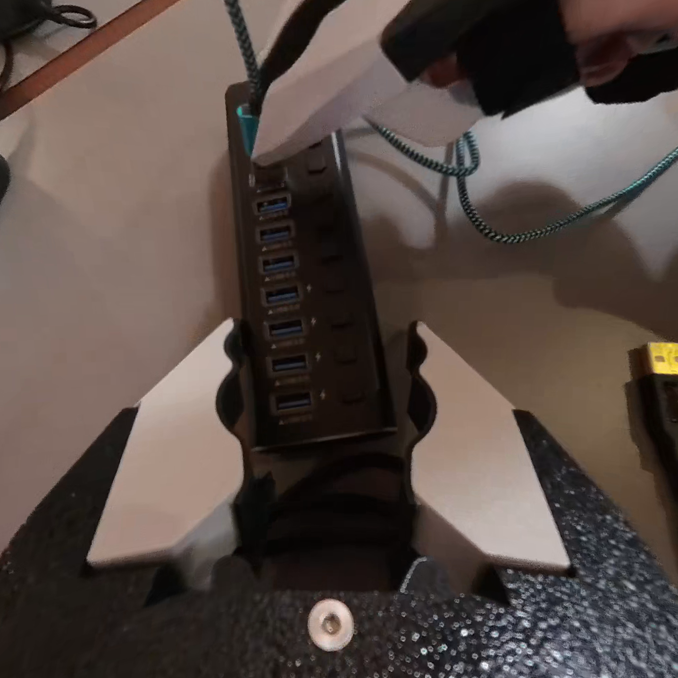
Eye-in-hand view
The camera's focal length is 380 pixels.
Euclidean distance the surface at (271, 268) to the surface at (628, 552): 12.8 cm.
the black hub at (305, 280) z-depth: 14.3 cm.
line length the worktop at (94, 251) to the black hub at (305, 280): 11.8 cm.
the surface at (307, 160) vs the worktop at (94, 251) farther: The worktop at (94, 251).
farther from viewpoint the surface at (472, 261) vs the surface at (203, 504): The surface at (472, 261).
